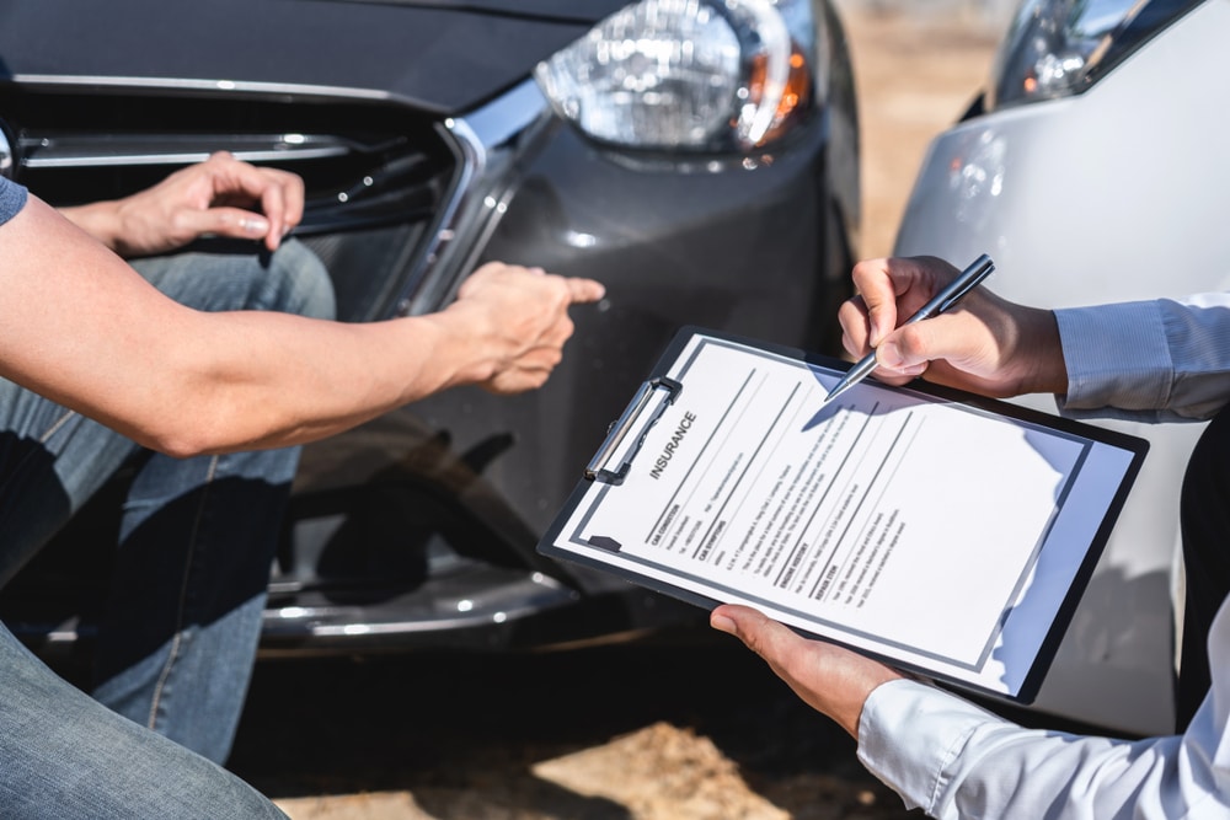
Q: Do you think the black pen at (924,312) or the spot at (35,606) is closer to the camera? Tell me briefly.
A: The black pen at (924,312) sits closer.
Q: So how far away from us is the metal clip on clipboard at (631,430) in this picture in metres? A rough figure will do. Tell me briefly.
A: It's 1.3 m away.
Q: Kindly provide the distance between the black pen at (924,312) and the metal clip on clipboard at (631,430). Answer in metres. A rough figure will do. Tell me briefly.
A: Around 0.2 m.
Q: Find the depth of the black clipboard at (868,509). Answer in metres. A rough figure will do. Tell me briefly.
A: Estimated at 1.2 m.
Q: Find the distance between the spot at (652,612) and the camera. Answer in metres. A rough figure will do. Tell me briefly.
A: Roughly 1.6 m from the viewpoint.
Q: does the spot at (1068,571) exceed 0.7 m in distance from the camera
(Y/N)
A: Y.
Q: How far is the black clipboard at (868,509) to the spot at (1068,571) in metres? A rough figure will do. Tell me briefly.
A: It's about 0.1 m.
